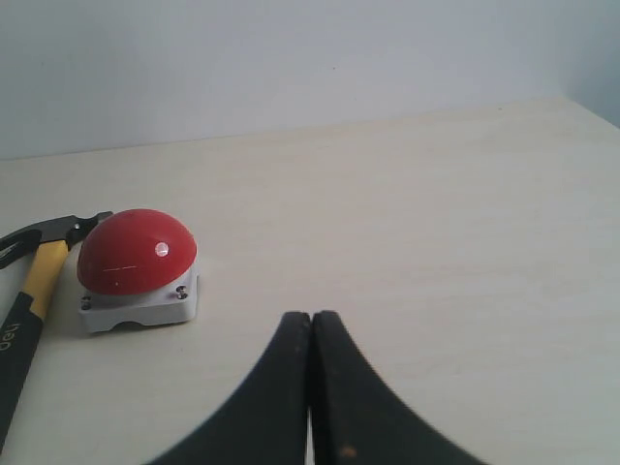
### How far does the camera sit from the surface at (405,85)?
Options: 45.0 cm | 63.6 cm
63.6 cm

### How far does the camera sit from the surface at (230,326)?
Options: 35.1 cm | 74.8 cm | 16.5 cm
35.1 cm

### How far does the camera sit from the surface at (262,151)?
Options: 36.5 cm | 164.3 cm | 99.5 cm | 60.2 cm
60.2 cm

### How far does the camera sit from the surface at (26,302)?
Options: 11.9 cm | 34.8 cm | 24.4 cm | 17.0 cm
34.8 cm

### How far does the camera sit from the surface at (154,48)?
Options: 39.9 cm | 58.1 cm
58.1 cm

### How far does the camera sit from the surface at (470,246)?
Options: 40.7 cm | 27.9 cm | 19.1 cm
40.7 cm

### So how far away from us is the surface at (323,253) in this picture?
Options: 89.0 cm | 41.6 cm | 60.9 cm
41.6 cm

